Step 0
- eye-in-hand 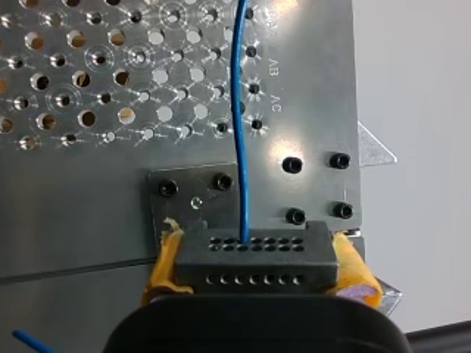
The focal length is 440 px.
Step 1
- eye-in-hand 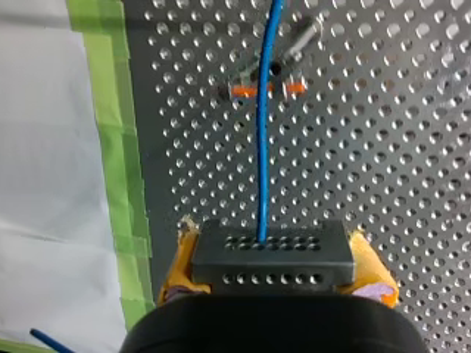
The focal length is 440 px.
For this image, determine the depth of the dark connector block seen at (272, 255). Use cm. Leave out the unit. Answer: 11
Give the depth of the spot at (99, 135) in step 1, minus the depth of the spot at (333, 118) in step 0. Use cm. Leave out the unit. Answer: 18
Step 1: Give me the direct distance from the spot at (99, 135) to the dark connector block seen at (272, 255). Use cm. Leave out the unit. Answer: 36
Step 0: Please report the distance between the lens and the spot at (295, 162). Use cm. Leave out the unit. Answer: 26
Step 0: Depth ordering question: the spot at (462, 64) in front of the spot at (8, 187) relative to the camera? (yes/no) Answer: No
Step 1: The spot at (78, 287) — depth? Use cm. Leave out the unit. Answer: 55
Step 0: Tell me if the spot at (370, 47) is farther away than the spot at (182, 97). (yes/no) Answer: Yes
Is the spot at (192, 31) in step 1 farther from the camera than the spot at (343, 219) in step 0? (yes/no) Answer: Yes
